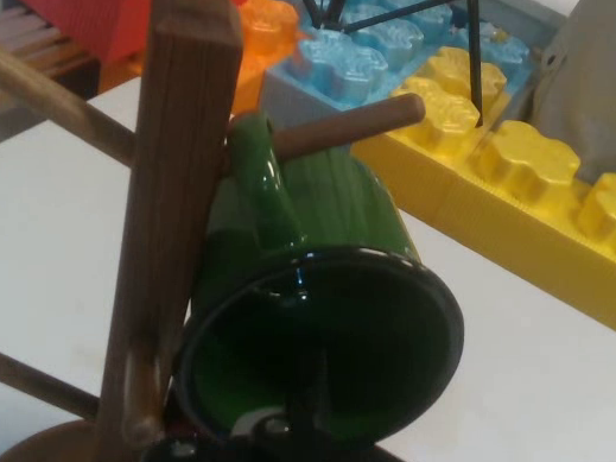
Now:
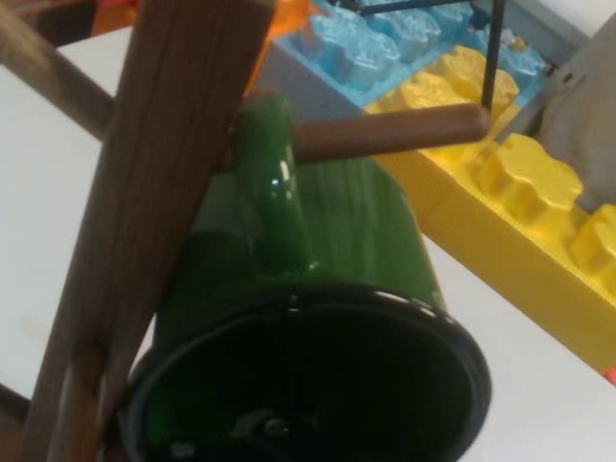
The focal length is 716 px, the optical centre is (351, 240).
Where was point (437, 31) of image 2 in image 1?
[420, 36]
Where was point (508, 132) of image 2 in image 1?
[501, 120]
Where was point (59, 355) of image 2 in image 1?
[120, 347]
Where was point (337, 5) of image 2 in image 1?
[322, 27]
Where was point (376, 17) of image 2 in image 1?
[360, 32]
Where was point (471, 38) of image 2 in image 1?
[454, 37]
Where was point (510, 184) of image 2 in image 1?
[509, 169]
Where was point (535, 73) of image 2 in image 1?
[521, 60]
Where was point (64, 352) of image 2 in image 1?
[123, 343]
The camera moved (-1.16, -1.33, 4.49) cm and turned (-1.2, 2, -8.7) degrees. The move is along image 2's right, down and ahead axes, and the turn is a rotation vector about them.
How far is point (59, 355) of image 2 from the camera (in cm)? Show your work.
Match in image 1: (120, 347)
Lens distortion: small
With the camera's turn undone = (120, 347) rotated by (1.2, -2, 8.7) degrees = (80, 295)
Disparity in y = 295 - 355 = -60 px
Pixels from centre = 295 - 240 = 55 px
Depth = (focal length * move down - pixels from centre * move ahead) / disparity = (716 * (-1.33) - 55 * 4.49) / (-60) = (-952.28 - 246.95) / (-60) = -1199.23 / (-60) = 20.0 cm
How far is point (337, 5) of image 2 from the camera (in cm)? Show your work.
Match in image 1: (322, 27)
Lens distortion: small
With the camera's turn undone = (322, 27) rotated by (1.2, -2, 8.7) degrees = (331, 6)
Disparity in x = 331 - 337 = -6 px, too small to triangulate
Estimated depth ~ 97.7 cm
